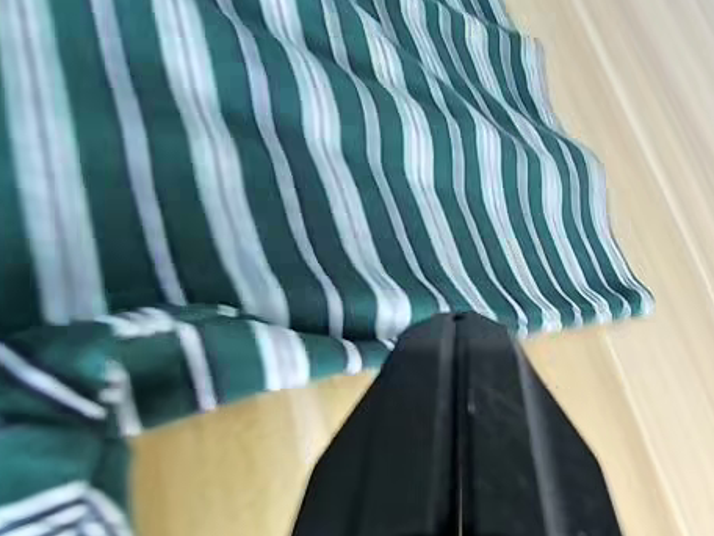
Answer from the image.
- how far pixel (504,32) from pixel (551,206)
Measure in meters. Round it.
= 0.13
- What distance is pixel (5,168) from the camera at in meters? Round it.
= 0.13
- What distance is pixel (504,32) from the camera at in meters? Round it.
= 0.31
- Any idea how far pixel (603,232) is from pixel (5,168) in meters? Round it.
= 0.28
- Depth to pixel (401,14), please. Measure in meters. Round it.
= 0.26
